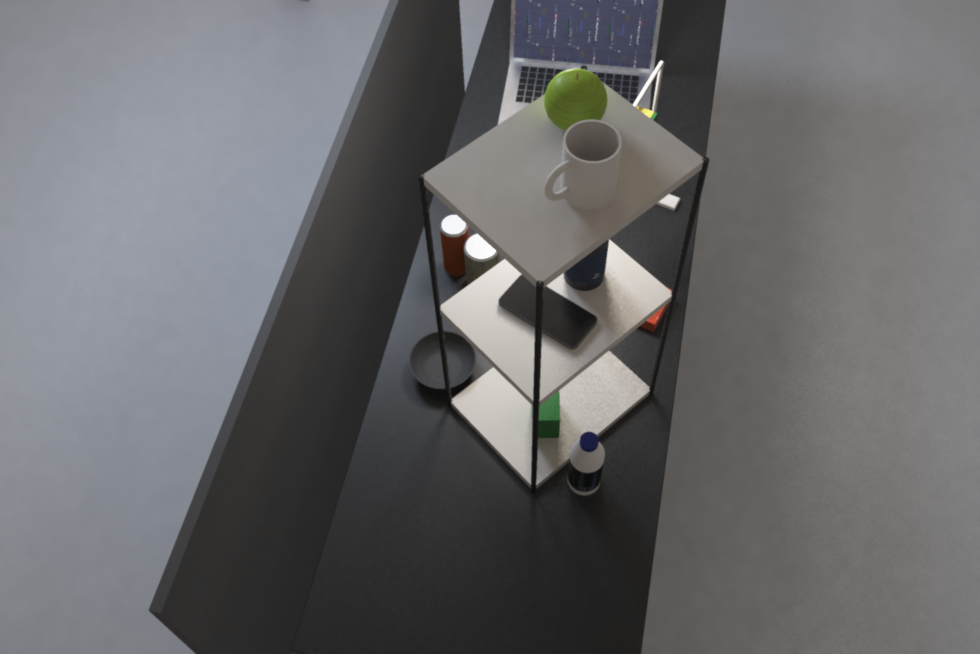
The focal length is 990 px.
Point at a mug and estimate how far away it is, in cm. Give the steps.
Pixel: (583, 174)
Endpoints: (575, 206), (598, 120)
Span in the image = √((598 - 575)² + (206 - 120)²) = 89 px
Physical span ≈ 10.7 cm
Depth = focal length · physical span / span in the image = 990 · 10.7 / 89 = 119.0 cm
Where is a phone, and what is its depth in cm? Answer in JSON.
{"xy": [556, 312], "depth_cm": 150.6}
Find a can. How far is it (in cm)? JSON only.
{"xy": [453, 244], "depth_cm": 185.8}
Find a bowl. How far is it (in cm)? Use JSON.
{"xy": [431, 359], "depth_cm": 184.6}
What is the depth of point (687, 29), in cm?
230.7
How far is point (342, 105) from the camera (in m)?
3.200
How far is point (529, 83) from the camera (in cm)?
220.9
